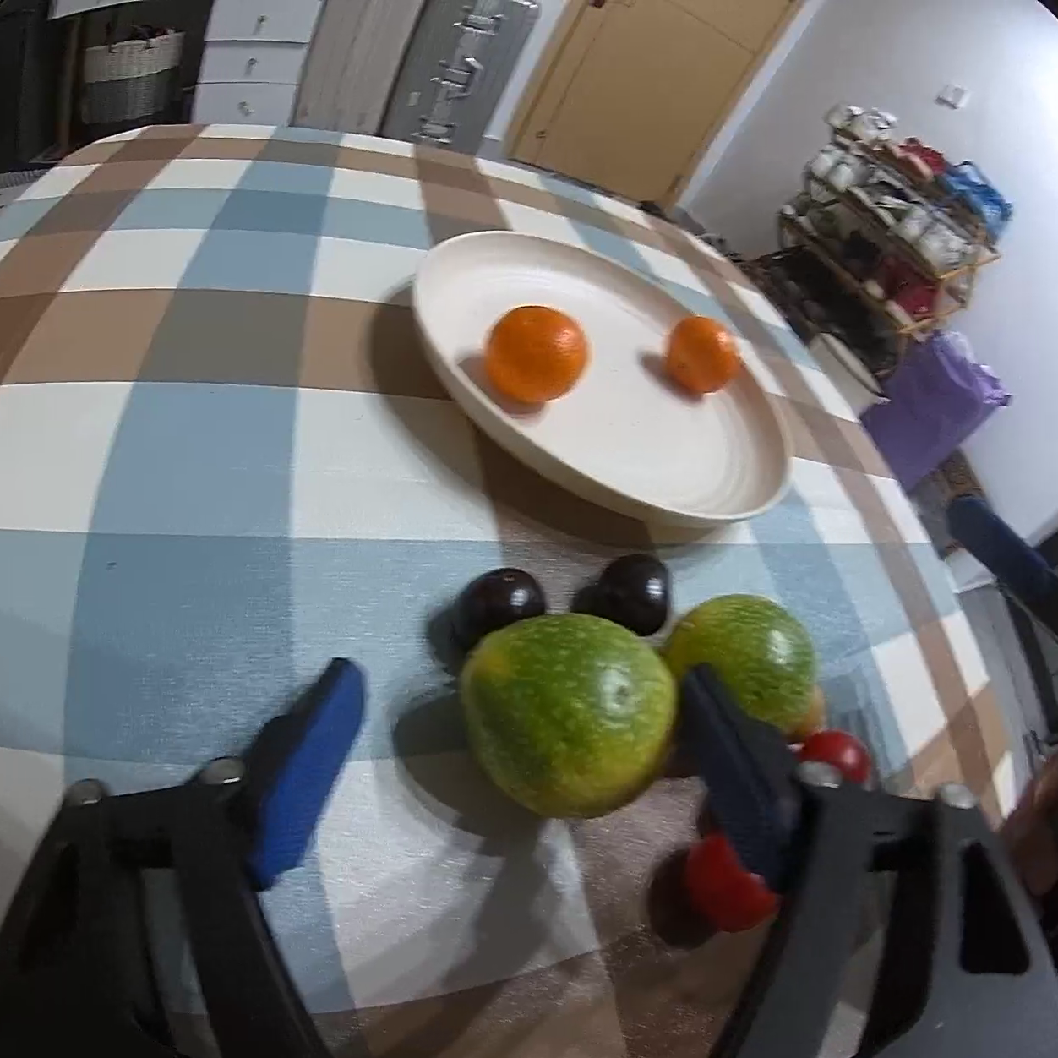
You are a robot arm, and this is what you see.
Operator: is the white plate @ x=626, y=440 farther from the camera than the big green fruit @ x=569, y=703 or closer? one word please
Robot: Farther
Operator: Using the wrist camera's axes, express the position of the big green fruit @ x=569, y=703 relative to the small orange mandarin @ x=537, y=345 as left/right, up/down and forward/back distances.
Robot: 4 millimeters right, 100 millimeters down, 86 millimeters back
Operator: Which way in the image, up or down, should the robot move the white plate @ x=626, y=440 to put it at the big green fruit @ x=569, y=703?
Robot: Down
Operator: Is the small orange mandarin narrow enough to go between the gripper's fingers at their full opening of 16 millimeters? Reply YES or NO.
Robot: NO
